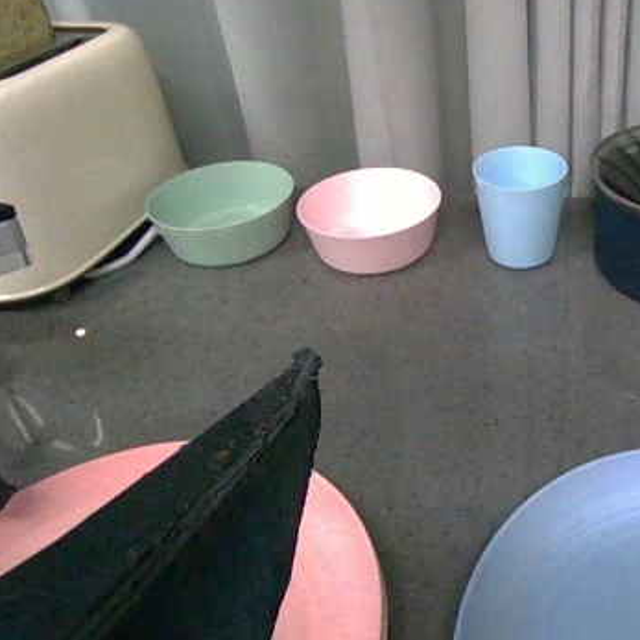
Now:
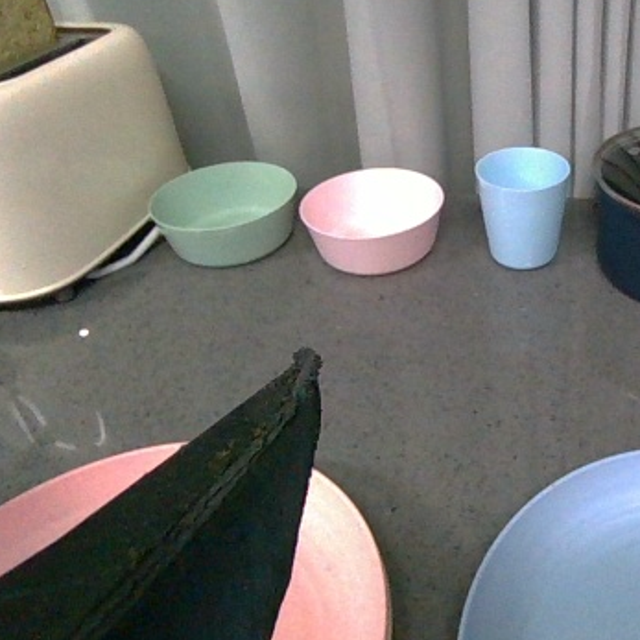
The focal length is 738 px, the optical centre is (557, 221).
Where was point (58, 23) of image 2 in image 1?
[54, 22]
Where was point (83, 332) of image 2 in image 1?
[80, 332]
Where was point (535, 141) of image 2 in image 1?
[533, 140]
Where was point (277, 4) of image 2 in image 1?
[274, 4]
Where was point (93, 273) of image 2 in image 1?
[90, 273]
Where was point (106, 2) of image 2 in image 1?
[103, 2]
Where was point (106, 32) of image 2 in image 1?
[103, 31]
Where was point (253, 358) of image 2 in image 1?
[250, 358]
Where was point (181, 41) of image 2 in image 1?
[179, 41]
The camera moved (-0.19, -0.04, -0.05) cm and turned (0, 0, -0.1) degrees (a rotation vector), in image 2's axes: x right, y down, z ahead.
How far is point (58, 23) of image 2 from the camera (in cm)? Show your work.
Match in image 1: (54, 22)
Lens distortion: too large to triangulate
Depth by eye ≈ 63.7 cm
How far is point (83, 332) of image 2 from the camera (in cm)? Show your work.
Match in image 1: (80, 332)
Lens distortion: too large to triangulate
Depth by eye ≈ 52.6 cm
